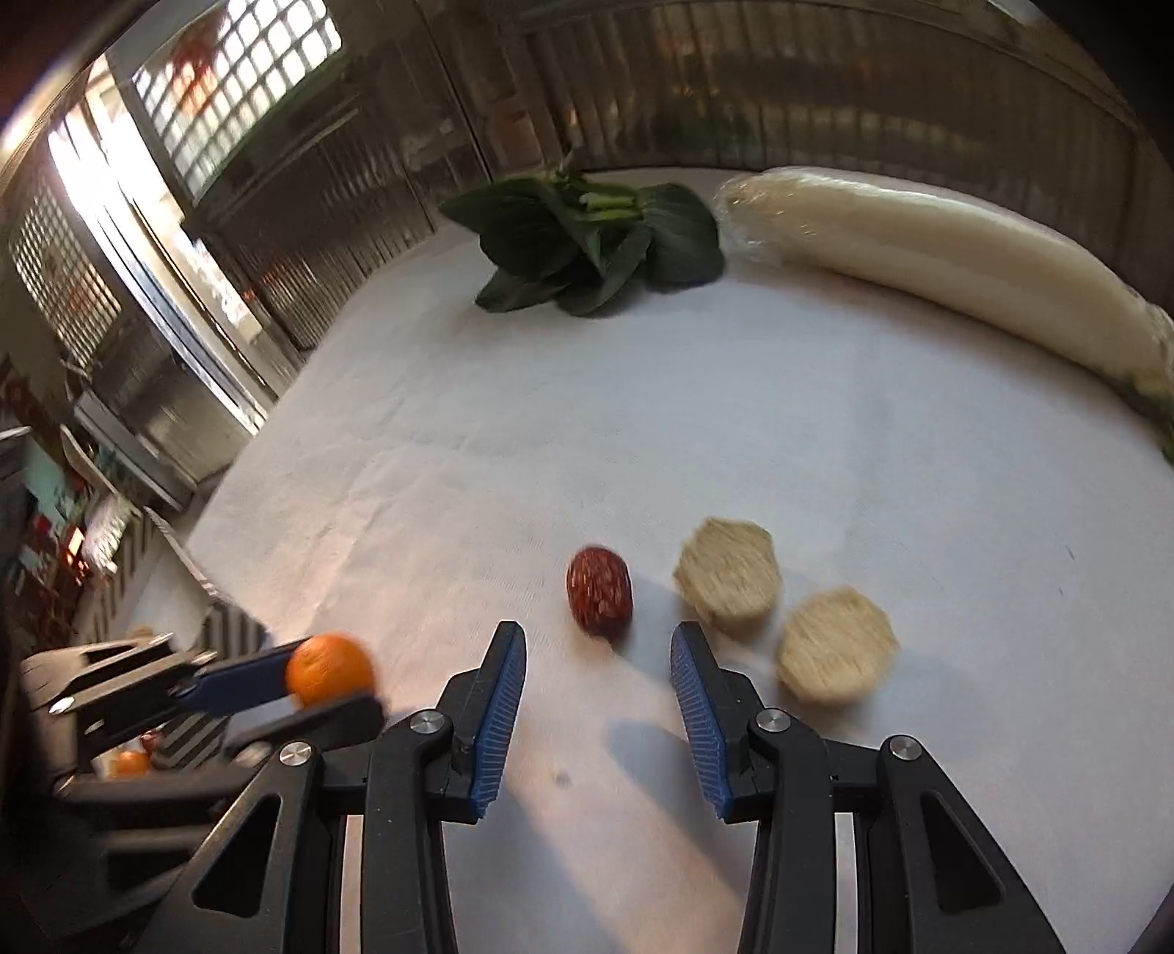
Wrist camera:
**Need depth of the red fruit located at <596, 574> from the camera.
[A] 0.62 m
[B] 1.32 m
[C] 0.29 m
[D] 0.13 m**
D

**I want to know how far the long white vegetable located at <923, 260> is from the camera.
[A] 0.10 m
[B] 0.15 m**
B

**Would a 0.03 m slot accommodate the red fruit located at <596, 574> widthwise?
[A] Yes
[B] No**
A

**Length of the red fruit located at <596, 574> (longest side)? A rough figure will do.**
0.03 m.

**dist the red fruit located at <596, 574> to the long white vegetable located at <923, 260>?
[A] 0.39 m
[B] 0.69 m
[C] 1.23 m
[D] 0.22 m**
D

